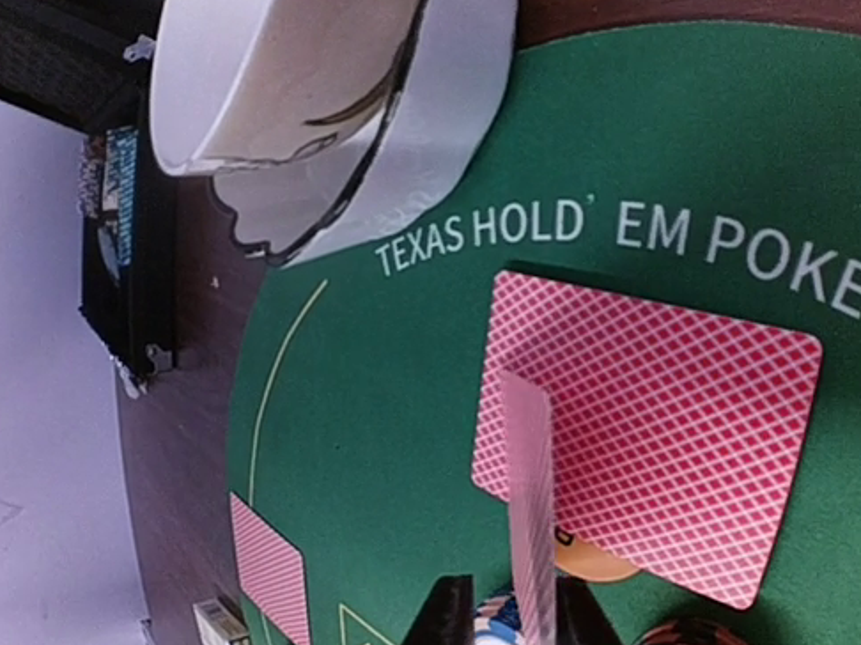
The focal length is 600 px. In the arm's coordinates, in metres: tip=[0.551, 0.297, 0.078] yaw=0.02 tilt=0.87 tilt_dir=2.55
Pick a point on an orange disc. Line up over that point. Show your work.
Orange disc: pixel (594, 559)
Where the gripper would land: (662, 524)
Offset right in the image ≈ -0.020 m
Offset up in the image ≈ -0.014 m
Image right, in the arm's axes = (cos(yaw), sin(yaw)) = (cos(0.02), sin(0.02)) = (1.000, 0.020)
Image up, in the arm's axes = (-sin(yaw), cos(yaw)) = (-0.020, 1.000)
Move = offset right * image right + offset up * image up = -0.020 * (1.000, 0.020) + (-0.014) * (-0.020, 1.000) = (-0.020, -0.014) m
New position = tip + move = (0.551, 0.297) + (-0.020, -0.014) = (0.531, 0.283) m
Distance to move = sqrt((-0.020)^2 + (-0.014)^2) = 0.024 m
Lined up before moving (within 0.02 m)? 0.024 >= 0.02, so no
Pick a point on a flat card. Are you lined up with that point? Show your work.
Flat card: pixel (649, 431)
Where the gripper would land: (662, 524)
Offset right in the image ≈ -0.005 m
Offset up in the image ≈ 0.022 m
Image right, in the arm's axes = (cos(yaw), sin(yaw)) = (cos(0.02), sin(0.02)) = (1.000, 0.020)
Image up, in the arm's axes = (-sin(yaw), cos(yaw)) = (-0.020, 1.000)
Move = offset right * image right + offset up * image up = -0.005 * (1.000, 0.020) + 0.022 * (-0.020, 1.000) = (-0.005, 0.022) m
New position = tip + move = (0.551, 0.297) + (-0.005, 0.022) = (0.546, 0.319) m
Distance to move = sqrt((-0.005)^2 + 0.022^2) = 0.023 m
Lined up (within 0.02 m)? 0.023 >= 0.02, so no
